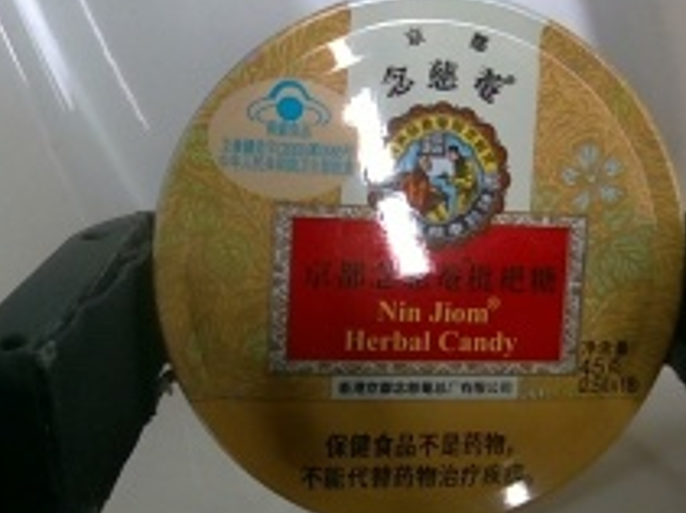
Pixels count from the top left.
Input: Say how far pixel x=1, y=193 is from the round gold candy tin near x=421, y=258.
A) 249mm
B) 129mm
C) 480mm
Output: B
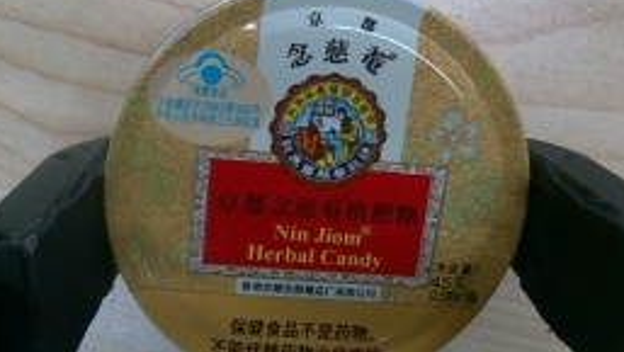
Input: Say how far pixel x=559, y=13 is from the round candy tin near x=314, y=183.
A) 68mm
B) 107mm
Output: A
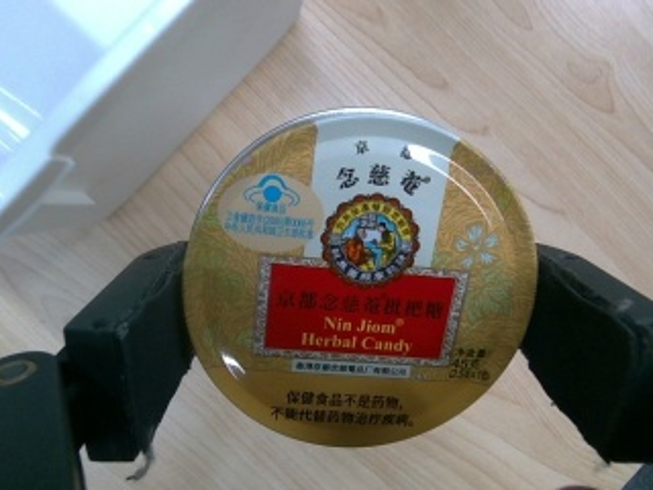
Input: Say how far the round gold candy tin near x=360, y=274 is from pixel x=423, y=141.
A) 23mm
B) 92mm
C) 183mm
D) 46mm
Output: A
